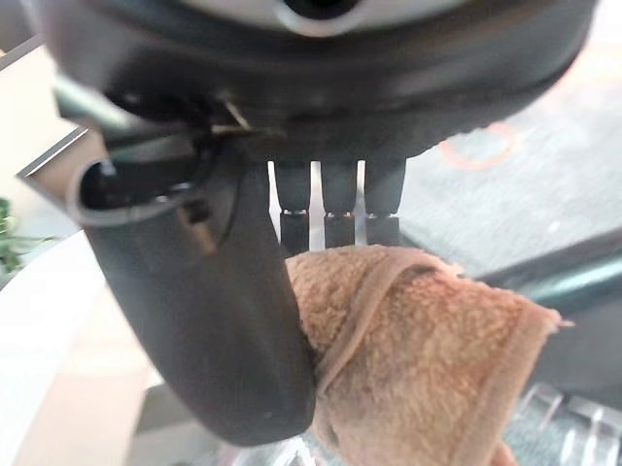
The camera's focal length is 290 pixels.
Measured from the camera, the surface at (x=608, y=242) is 4.7 inches away.
From the lens, the surface at (x=206, y=305) is about 2.1 inches away.
The surface at (x=383, y=423) has a depth from the camera of 2.8 inches.
The surface at (x=614, y=357) lies at roughly 4.8 inches from the camera.
The surface at (x=229, y=187) sits 2.1 inches from the camera.
The 3D distance between the surface at (x=614, y=357) and the surface at (x=383, y=423) comes to 4.8 inches.
distance from the surface at (x=438, y=327) to the surface at (x=608, y=242) is roughly 4.2 inches
In camera coordinates, the surface at (x=438, y=327) has a depth of 2.8 inches.
